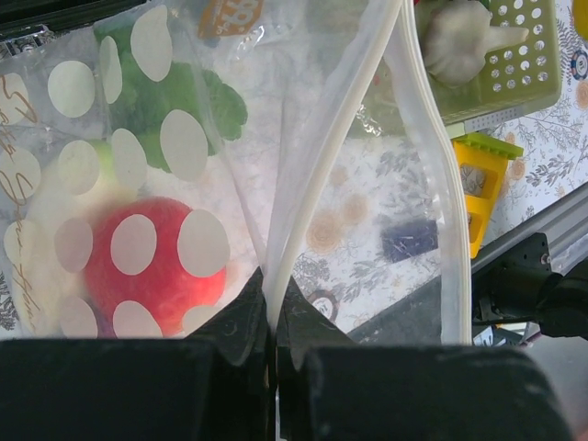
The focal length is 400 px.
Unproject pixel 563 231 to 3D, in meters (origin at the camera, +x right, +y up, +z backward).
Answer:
(0.384, -0.015, -0.573)

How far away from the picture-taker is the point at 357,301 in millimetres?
404

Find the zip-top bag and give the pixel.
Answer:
(163, 184)

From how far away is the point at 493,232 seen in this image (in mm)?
500

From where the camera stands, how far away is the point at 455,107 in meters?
0.435

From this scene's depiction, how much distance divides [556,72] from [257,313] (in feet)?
1.401

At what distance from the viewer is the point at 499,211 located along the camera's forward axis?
19.73 inches

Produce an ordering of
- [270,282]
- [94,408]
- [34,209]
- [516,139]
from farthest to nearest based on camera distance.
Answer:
[516,139] > [34,209] > [270,282] > [94,408]

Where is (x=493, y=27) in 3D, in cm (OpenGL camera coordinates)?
(20.1, 19.5, -40.5)

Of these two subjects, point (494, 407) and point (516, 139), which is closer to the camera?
point (494, 407)

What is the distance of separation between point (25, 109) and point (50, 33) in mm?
53

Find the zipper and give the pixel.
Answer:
[328,170]

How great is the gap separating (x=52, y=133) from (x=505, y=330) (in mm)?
546

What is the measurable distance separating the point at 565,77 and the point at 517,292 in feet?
1.027

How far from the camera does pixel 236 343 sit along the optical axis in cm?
7.8

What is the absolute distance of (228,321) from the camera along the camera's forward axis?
0.091 meters

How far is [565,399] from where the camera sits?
612 mm

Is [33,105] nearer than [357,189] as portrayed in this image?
Yes

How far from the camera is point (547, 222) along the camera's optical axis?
0.551 metres
